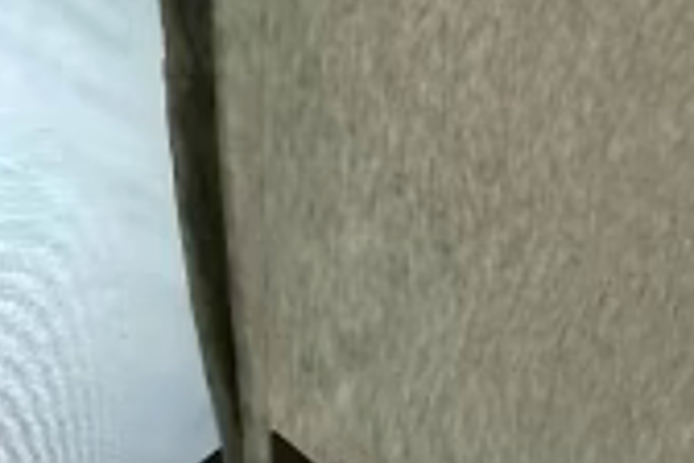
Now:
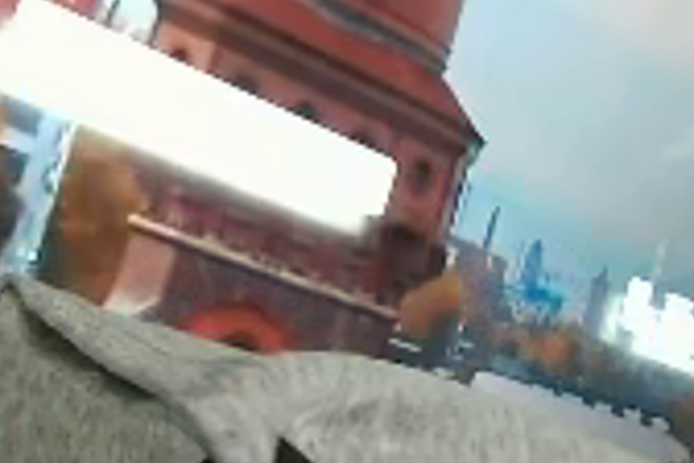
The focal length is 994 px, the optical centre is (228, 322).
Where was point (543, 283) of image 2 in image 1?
out of view
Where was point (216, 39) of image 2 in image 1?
out of view
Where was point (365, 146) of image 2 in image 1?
out of view
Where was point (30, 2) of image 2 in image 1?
out of view
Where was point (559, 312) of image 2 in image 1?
out of view
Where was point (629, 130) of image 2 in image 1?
out of view
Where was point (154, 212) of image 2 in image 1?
out of view
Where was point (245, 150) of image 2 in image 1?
out of view
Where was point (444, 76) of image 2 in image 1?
out of view
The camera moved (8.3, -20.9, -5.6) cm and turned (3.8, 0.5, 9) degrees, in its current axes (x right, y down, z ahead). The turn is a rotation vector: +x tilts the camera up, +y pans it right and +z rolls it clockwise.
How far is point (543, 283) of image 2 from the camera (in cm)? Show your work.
In image 1: out of view, so can't triangulate
Estimated depth ≈ 39.0 cm
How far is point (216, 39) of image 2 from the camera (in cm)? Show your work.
In image 1: out of view, so can't triangulate
Estimated depth ≈ 32.4 cm
